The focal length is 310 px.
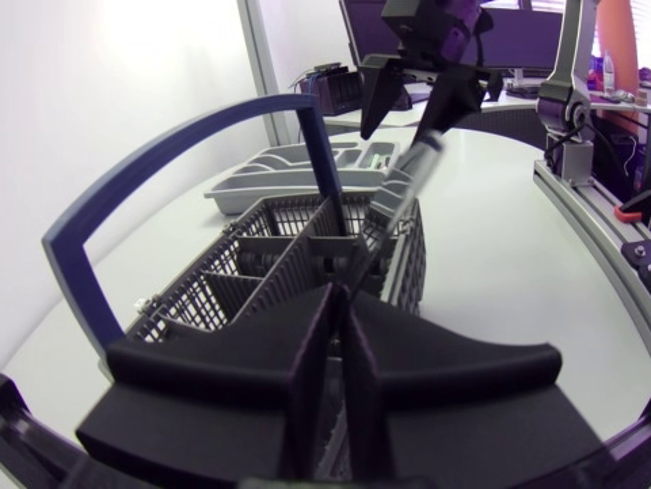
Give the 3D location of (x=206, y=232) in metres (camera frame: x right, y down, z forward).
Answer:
(-0.224, -0.019, 0.550)

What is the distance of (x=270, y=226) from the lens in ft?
1.061

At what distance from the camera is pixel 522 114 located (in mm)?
1627

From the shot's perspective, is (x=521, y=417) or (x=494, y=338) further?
(x=494, y=338)

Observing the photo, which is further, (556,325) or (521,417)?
(556,325)

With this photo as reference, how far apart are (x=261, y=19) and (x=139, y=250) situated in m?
0.811

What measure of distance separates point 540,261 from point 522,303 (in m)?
0.076

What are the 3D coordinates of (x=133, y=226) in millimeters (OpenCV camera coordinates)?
(-497, -38, 684)

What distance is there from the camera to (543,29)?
1134mm

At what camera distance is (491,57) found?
4.399ft

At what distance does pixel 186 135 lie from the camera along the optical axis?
11.9 centimetres

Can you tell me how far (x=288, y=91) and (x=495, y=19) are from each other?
4.272ft

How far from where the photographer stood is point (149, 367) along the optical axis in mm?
38

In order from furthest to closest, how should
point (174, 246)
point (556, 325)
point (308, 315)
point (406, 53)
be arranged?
point (174, 246)
point (406, 53)
point (556, 325)
point (308, 315)

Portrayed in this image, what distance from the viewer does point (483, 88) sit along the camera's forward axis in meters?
0.223

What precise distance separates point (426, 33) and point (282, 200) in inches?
8.52

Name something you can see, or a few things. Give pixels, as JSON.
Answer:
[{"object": "light cutlery handle", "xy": [406, 167]}]

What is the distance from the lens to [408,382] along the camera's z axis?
1.48 inches
